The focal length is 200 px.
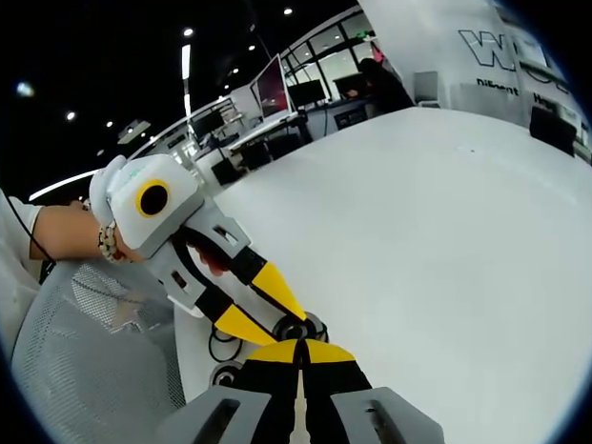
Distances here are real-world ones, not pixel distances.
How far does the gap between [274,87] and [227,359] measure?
79.9cm

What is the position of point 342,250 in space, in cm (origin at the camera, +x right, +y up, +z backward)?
(4.8, -2.9, -20.4)

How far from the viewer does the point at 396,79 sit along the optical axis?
1.439 metres

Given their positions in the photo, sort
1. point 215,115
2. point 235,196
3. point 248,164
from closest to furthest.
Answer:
point 235,196 → point 215,115 → point 248,164

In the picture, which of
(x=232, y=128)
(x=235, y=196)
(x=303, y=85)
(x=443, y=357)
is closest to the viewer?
(x=443, y=357)

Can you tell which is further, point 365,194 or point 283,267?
point 365,194

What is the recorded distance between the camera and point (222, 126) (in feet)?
9.905

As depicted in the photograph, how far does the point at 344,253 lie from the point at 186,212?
0.154 metres

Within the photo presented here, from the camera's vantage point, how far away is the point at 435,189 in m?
0.227

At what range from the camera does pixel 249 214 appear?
356 mm

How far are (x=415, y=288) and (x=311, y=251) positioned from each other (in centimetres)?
11.8

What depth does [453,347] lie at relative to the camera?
0.086m

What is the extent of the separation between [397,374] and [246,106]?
577.5 cm

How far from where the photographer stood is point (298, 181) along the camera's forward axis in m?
0.398

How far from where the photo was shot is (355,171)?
1.135 ft

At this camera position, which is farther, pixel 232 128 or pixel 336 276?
pixel 232 128

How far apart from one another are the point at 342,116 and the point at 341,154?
1.700 metres

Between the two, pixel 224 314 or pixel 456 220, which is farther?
pixel 456 220

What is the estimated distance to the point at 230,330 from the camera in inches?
4.66

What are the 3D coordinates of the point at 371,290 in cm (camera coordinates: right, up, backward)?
(6.3, -5.7, -15.4)

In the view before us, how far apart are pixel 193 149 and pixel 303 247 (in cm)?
512.4

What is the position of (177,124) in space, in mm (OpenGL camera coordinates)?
(-3034, 2579, -4112)

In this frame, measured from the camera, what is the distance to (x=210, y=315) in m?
0.121
